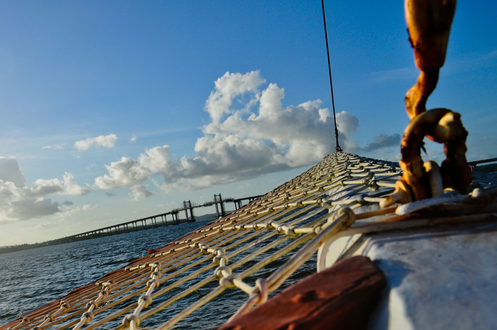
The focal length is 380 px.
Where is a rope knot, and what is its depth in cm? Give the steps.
Position in the image: (261, 290)
Edges: (261, 278), (261, 304)
Span in the image = 304 - 278 = 26 px
True span ≈ 3.8 cm
Depth = focal length * true span / span in the image = 380 * 3.8 / 26 = 55.5 cm
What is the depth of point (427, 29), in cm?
52.8
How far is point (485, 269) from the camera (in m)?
0.474
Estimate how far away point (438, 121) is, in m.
0.617
